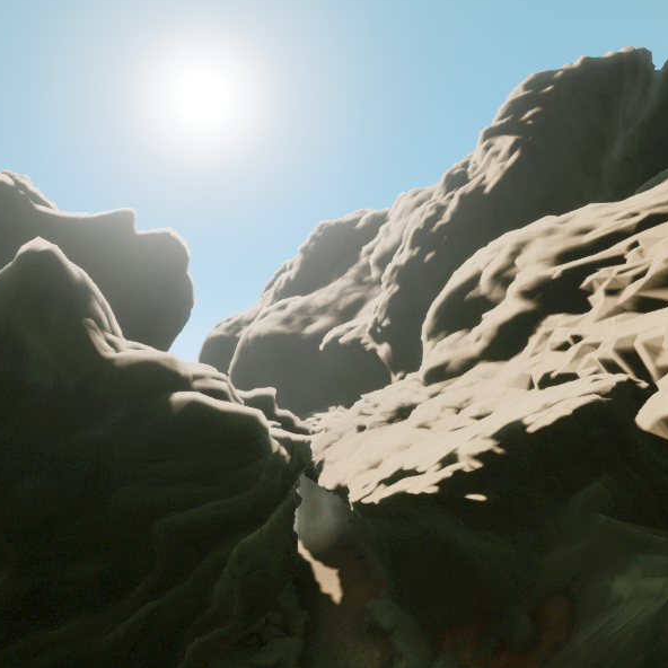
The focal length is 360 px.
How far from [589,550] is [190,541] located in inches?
666

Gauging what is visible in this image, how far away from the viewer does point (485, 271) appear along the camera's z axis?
88.2ft

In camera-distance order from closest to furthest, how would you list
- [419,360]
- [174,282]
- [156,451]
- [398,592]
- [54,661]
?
[156,451] → [54,661] → [398,592] → [174,282] → [419,360]

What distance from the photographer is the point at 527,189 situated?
134 feet

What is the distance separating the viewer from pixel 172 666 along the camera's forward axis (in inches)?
424

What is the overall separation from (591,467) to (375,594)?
21725 millimetres

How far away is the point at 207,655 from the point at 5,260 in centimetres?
3627

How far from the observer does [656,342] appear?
1243 cm

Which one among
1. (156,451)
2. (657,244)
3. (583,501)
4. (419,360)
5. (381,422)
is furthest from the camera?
(419,360)

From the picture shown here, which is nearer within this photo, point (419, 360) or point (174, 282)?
point (174, 282)

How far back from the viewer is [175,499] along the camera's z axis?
25.2ft

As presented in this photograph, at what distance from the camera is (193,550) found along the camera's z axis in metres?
8.91

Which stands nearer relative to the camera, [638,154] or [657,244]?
[657,244]

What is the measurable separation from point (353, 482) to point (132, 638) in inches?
539

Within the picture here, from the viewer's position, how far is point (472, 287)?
2873 cm

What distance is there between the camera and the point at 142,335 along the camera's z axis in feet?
128

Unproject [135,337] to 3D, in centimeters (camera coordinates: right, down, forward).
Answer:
(-2135, 45, 3853)

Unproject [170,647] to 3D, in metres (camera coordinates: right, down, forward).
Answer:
(-4.89, 9.38, 10.69)

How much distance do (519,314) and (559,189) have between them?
1056 inches

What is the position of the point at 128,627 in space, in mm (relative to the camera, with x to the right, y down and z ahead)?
(-5386, 7683, 9312)

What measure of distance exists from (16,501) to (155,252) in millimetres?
38647

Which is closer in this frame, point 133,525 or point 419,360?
point 133,525

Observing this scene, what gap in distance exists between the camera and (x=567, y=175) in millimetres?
40880
